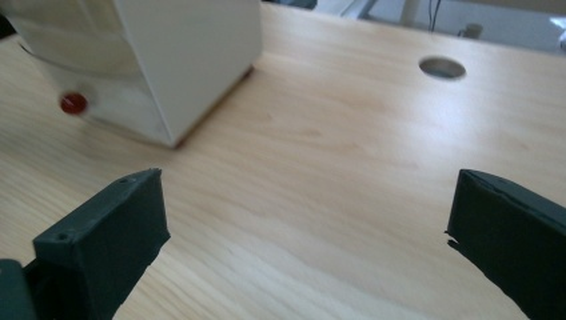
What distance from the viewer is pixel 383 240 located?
19.3 cm

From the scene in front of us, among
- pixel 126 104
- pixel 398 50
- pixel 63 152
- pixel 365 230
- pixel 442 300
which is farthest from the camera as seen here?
pixel 398 50

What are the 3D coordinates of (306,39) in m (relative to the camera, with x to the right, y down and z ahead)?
(0.031, -0.158, 0.379)

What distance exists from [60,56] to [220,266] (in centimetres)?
20.7

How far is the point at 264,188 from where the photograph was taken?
224mm

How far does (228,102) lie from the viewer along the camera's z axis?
0.296m

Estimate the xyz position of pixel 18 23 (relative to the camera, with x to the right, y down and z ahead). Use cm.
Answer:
(-20.3, -10.5, 22.2)

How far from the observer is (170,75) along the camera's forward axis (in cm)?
22.0

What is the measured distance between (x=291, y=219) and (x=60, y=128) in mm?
242

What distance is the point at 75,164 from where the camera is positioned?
24.7cm

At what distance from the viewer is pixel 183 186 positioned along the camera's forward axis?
0.749 ft

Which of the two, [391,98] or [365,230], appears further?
[391,98]

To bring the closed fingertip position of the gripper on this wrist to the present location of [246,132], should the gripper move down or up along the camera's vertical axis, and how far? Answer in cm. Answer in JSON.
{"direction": "up", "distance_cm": 3.1}

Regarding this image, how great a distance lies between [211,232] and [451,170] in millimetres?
191

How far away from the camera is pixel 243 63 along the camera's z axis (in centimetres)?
31.1

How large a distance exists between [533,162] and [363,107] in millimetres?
143

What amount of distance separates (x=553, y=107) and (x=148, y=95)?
0.361 m

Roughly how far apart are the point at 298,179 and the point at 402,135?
10.5 cm

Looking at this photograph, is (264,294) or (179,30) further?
(179,30)

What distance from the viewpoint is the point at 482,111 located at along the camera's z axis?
27.5cm

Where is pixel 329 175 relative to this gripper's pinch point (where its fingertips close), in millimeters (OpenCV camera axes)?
(28, 6, 118)

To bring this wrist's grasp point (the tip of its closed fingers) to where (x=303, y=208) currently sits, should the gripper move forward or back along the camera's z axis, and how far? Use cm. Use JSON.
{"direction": "forward", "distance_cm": 9.9}

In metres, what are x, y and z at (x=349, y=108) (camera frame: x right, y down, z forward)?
(0.065, -0.050, 0.284)

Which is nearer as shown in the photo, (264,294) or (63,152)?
(264,294)

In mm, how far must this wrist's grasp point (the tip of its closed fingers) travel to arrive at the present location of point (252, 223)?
105

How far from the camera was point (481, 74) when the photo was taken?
0.315 metres

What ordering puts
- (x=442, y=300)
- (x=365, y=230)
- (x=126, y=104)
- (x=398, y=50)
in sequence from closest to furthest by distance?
(x=442, y=300), (x=365, y=230), (x=126, y=104), (x=398, y=50)
